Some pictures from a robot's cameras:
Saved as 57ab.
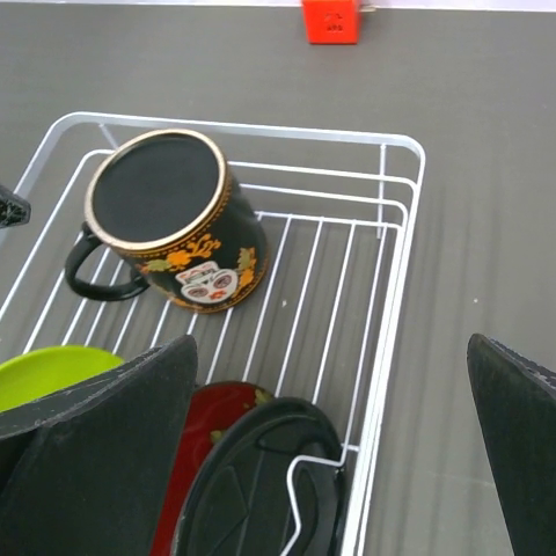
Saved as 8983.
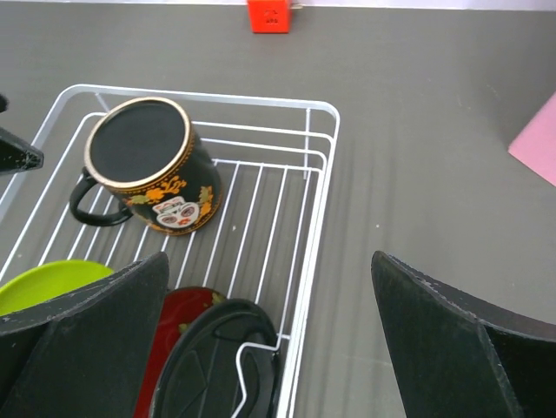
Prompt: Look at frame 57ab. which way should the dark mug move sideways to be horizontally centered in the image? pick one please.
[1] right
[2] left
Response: 1

